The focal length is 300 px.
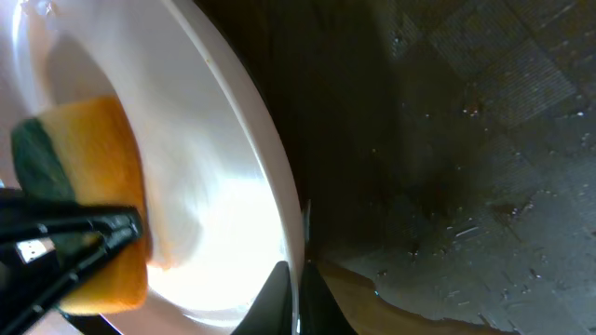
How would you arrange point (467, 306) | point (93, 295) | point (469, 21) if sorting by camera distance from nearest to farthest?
point (469, 21) < point (467, 306) < point (93, 295)

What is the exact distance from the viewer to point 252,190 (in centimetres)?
10.5

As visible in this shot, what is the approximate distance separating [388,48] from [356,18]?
1.1 centimetres

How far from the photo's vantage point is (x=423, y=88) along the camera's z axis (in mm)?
69

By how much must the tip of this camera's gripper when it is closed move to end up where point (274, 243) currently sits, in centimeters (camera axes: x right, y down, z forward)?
(-0.7, -0.7, 1.4)

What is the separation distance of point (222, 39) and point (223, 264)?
93mm

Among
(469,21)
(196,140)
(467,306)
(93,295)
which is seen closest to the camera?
(469,21)

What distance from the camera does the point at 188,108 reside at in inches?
4.18

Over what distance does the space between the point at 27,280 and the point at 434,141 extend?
0.161 metres

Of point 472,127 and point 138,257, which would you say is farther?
point 138,257

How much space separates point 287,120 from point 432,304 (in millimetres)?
71

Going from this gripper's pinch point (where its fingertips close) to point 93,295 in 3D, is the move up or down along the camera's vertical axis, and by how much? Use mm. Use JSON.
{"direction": "down", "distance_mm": 22}

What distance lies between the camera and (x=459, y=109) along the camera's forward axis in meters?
0.068

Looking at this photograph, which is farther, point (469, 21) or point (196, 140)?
point (196, 140)

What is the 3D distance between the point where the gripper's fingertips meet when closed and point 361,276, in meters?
0.023

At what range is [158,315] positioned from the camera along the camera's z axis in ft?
0.556

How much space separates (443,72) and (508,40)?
0.012 m

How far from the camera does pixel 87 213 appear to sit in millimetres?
120

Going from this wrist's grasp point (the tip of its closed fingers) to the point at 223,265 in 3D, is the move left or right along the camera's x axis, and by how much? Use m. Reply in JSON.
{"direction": "left", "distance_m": 0.032}

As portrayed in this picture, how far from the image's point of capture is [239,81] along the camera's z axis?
8.7 centimetres

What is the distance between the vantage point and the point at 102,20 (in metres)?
0.110

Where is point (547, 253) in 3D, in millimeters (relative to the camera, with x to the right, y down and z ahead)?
(59, 20, 70)

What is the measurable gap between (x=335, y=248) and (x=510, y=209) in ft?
0.169

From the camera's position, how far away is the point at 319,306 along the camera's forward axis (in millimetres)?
65

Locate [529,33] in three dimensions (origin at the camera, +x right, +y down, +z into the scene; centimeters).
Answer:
(4.5, -2.5, 5.7)

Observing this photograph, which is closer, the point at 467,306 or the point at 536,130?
the point at 536,130

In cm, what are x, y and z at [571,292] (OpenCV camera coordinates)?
(6.5, 3.0, 7.0)
